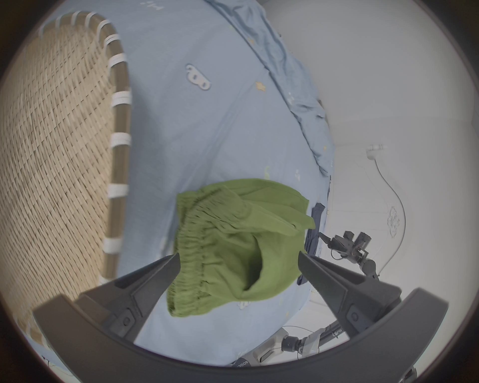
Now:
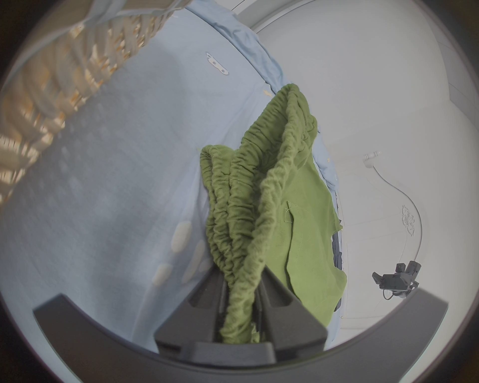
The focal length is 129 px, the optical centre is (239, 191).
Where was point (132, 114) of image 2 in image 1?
[133, 184]
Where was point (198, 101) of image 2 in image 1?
[173, 149]
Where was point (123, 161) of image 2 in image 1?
[138, 215]
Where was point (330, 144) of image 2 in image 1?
[338, 125]
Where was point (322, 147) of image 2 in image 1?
[321, 134]
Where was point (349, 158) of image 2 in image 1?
[353, 144]
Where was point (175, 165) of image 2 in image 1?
[163, 208]
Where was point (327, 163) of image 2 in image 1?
[323, 151]
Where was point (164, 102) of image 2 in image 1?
[149, 164]
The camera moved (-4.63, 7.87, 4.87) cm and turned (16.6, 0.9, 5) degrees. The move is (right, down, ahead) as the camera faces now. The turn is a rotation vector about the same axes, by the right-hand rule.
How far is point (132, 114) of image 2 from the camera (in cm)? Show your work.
Same point in image 1: (133, 184)
Lens distortion: too large to triangulate
Estimated depth: about 5.5 cm
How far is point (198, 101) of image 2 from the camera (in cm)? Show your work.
Same point in image 1: (173, 149)
Lens distortion: too large to triangulate
Estimated depth: about 9.8 cm
